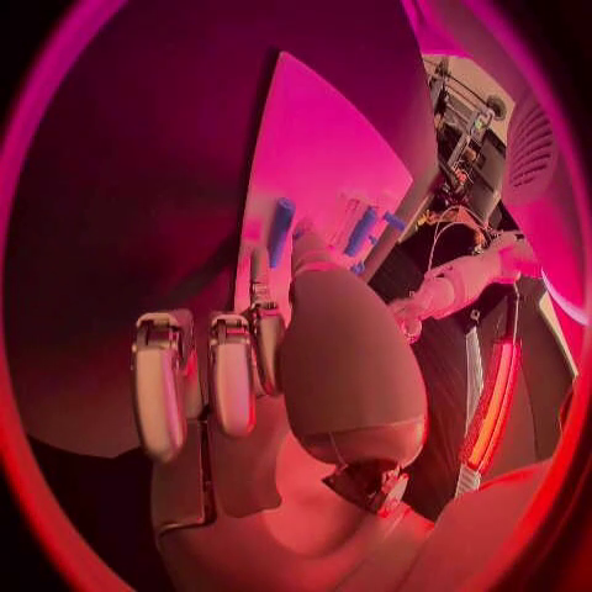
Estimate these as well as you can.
> Need the farther of the spot at pixel (434, 281) and the spot at pixel (292, 184) from the camera.
the spot at pixel (434, 281)
> Checking: how far is the spot at pixel (210, 152) from my camera right now?
0.068 m
> In terms of distance to the camera, which is greater: the spot at pixel (239, 127) or the spot at pixel (255, 205)?
the spot at pixel (255, 205)
> The spot at pixel (215, 268) and the spot at pixel (183, 226): which is further from the camera?
the spot at pixel (215, 268)
> How long would a straight line from the spot at pixel (215, 268) to the spot at pixel (255, 205) be?
0.052 m
> What's the as-the-crow-flies distance from the spot at pixel (183, 226) to the spot at pixel (210, 152)?
0.039 m
